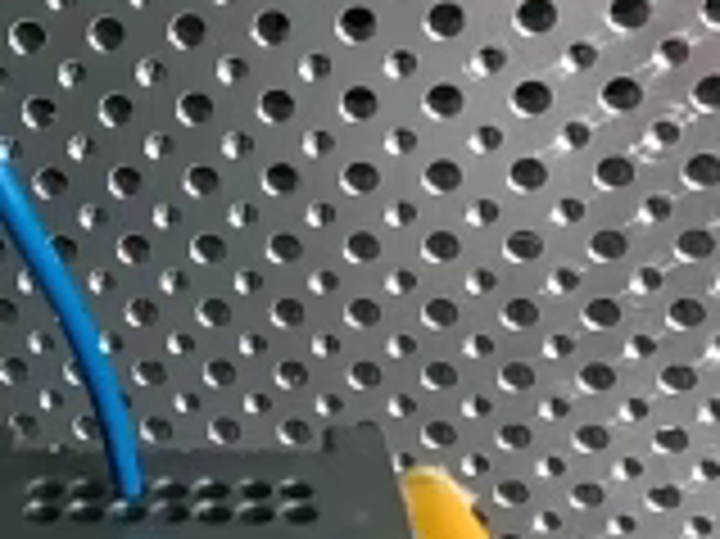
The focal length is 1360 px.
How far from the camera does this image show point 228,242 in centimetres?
35.8

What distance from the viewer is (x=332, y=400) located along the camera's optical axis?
15.32 inches

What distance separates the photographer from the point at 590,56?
1.096 ft

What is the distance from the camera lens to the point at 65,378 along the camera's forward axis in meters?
0.385

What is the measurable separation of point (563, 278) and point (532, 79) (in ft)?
0.191

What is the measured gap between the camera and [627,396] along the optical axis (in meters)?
0.379

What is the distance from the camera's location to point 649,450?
38.8cm

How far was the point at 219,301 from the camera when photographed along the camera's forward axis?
37.2 centimetres

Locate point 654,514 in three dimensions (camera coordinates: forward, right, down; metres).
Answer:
(0.399, 0.082, 0.069)

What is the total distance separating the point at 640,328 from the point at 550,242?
35 mm

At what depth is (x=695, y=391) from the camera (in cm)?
37.7

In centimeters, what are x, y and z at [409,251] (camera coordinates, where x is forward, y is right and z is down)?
(35.8, 1.3, -0.5)

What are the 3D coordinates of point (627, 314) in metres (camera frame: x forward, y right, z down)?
(0.366, 0.068, 0.012)

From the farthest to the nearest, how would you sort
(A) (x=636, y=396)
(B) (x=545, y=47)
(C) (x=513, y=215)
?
(A) (x=636, y=396)
(C) (x=513, y=215)
(B) (x=545, y=47)

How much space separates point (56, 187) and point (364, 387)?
0.332 feet

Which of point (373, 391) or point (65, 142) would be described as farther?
point (373, 391)

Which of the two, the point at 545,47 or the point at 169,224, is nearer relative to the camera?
the point at 545,47

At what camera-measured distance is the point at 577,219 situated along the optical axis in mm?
352

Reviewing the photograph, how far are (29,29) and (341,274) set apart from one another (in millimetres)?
103

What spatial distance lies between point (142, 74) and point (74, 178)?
0.114 feet

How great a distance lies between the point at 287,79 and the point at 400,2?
33 mm

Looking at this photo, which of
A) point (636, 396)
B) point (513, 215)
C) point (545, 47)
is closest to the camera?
point (545, 47)
